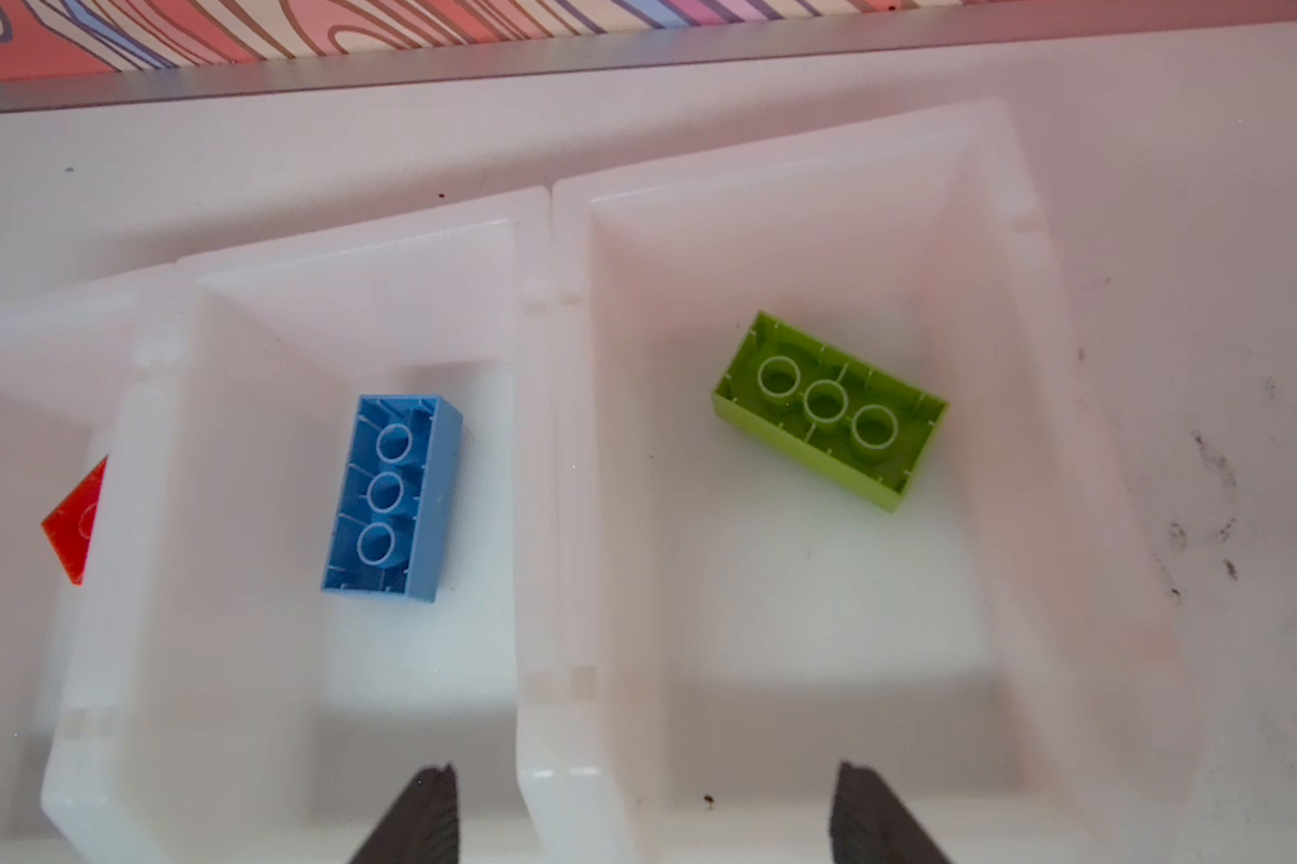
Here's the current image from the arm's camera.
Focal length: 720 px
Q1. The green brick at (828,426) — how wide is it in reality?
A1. 36 millimetres

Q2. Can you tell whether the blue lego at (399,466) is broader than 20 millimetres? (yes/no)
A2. yes

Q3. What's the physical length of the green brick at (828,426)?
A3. 63 millimetres

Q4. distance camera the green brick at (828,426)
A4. 218 millimetres

